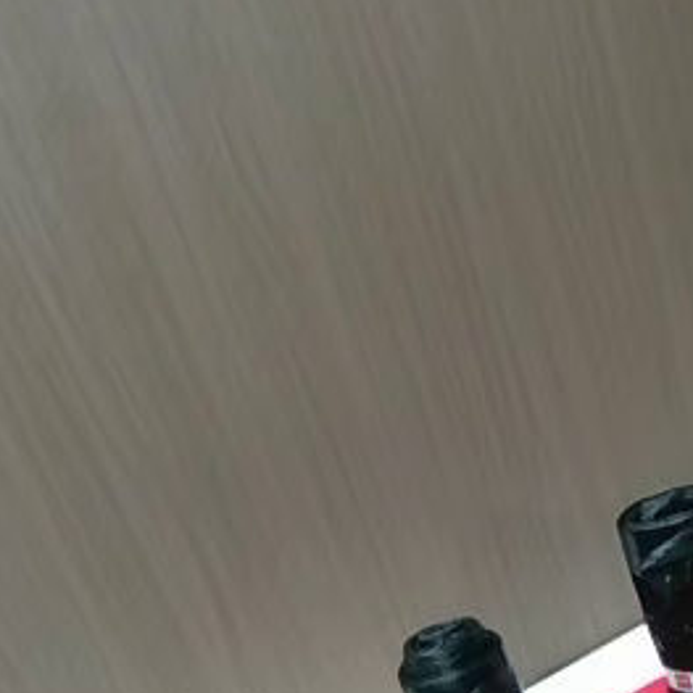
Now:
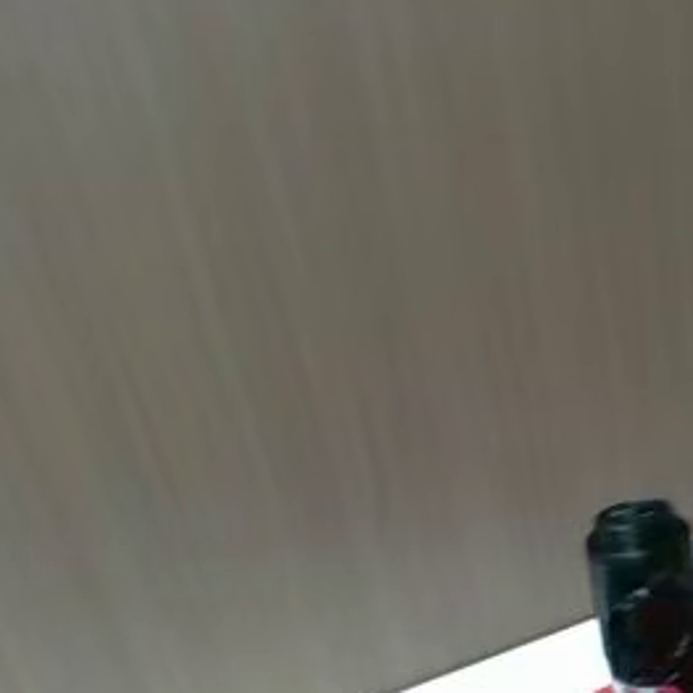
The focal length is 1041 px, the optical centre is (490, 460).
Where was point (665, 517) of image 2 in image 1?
[475, 634]
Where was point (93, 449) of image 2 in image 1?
out of view
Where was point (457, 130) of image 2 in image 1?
[255, 264]
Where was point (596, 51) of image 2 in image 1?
[386, 170]
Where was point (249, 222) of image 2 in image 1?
[51, 382]
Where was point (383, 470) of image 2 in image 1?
[229, 607]
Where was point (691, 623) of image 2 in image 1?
out of view
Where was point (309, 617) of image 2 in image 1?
out of view
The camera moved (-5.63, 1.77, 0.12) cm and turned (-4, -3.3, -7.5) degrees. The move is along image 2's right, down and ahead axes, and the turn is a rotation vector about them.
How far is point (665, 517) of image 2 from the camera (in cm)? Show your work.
Same point in image 1: (475, 634)
Lens distortion: small
Corrected for the turn = (475, 634) rotated by (4, 3.3, 7.5) degrees = (517, 561)
Parallax in x = 517 - 665 = -148 px
Pixels from centre = 517 - 490 = 27 px
Depth = (focal length * move right - pixels from centre * move ahead) / parallax = (1041 * (-5.63) - 27 * 0.12) / (-148) = (-5860.83 - 3.24) / (-148) = -5864.07 / (-148) = 39.6 cm
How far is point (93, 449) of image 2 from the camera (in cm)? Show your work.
Same point in image 1: out of view, so can't triangulate
Estimated depth ~ 50.8 cm
